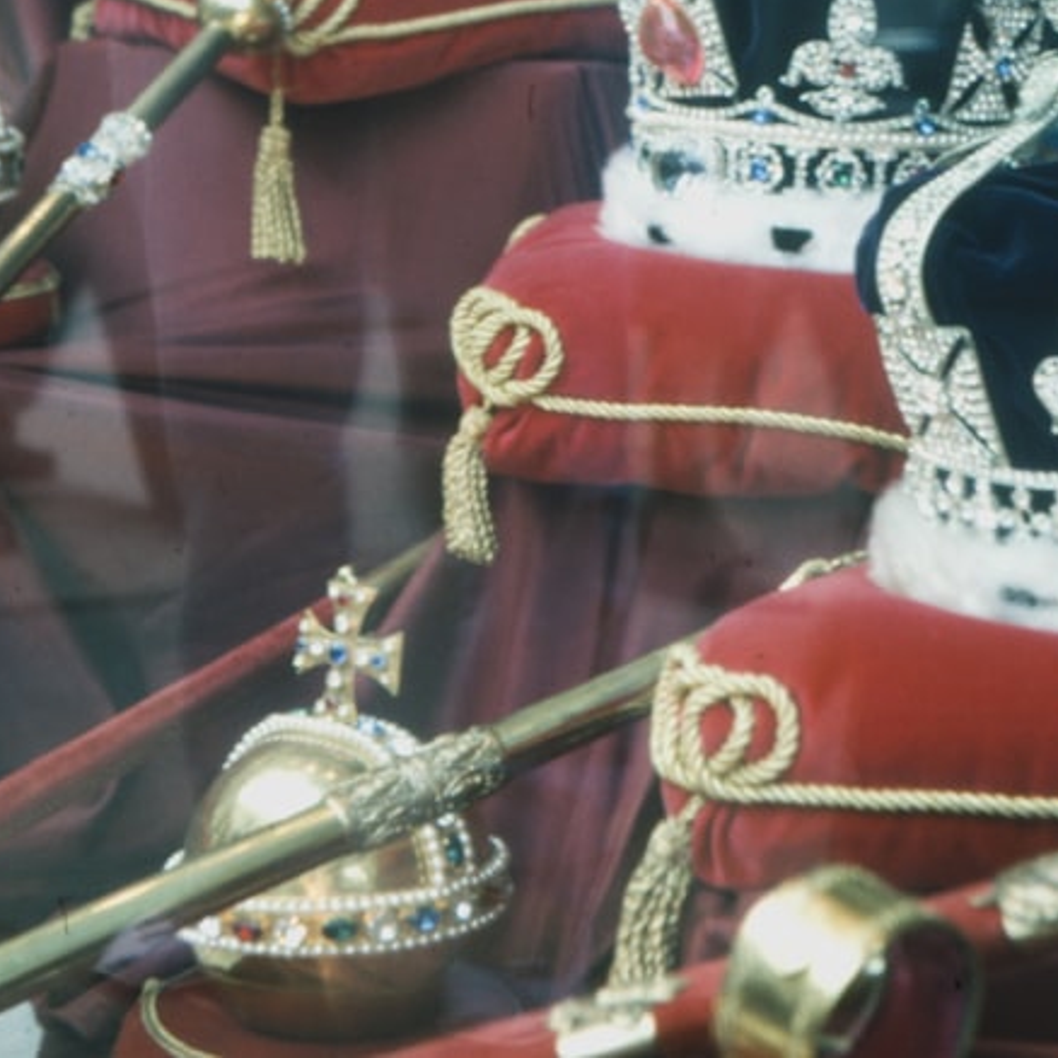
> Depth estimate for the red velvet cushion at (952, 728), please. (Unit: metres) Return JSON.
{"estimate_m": 1.62}
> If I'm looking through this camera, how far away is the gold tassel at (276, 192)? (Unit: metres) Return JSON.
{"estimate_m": 2.59}
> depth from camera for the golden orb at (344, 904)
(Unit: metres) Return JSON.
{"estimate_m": 1.88}
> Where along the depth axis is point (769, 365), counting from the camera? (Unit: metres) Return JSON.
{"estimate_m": 2.07}
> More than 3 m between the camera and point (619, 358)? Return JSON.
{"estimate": false}
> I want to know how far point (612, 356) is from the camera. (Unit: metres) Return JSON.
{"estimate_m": 2.11}
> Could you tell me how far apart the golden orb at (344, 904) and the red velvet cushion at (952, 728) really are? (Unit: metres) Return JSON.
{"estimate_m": 0.38}
